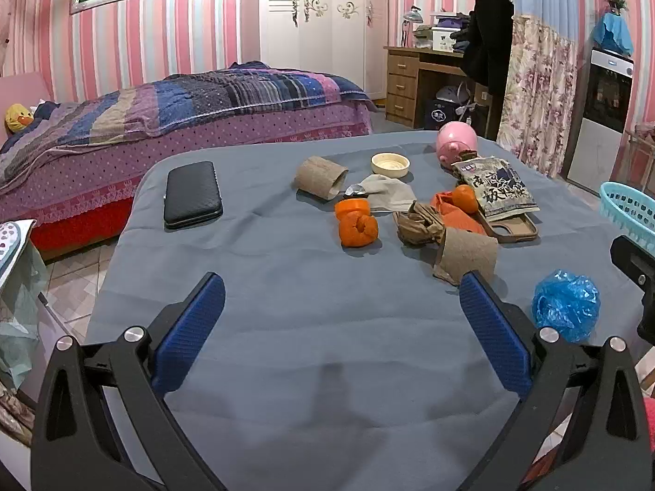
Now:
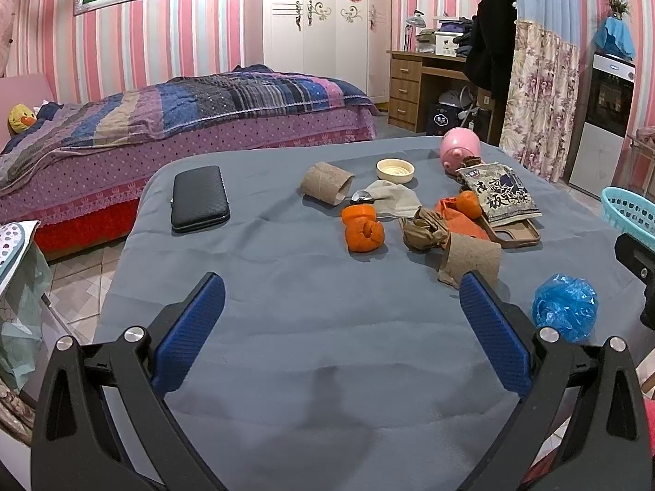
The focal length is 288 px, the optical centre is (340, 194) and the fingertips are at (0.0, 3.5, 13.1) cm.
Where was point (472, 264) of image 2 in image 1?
[468, 259]
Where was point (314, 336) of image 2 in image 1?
[306, 333]
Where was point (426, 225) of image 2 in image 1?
[421, 219]
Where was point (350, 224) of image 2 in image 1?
[343, 219]
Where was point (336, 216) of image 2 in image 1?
[330, 211]
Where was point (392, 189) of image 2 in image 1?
[387, 184]
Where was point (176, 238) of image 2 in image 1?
[168, 234]
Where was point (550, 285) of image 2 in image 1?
[551, 281]
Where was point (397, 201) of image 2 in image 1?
[392, 195]
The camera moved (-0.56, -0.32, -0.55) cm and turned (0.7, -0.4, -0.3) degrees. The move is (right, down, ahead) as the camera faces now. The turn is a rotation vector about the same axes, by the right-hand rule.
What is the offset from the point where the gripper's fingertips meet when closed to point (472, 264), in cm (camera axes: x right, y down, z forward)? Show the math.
Same point in image 1: (468, 259)
Lens distortion: too large to triangulate
Depth by eye ≈ 24.5 cm
Right of the camera ≈ 12.4 cm
Down from the camera ≈ 6.6 cm
From the fingertips = (right, down, depth) − fingertips = (12.4, 6.6, 24.5) − (0.0, 3.5, 13.1) = (12.4, 3.1, 11.4) cm
Would the fingertips close on that exact spot? no
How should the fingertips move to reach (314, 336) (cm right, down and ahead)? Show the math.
Same point in image 1: (306, 333)
Lens distortion: too large to triangulate
Depth by eye ≈ 21.0 cm
Right of the camera ≈ -2.1 cm
Down from the camera ≈ 11.4 cm
From the fingertips = (right, down, depth) − fingertips = (-2.1, 11.4, 21.0) − (0.0, 3.5, 13.1) = (-2.1, 7.9, 7.9) cm
Would the fingertips close on that exact spot? no
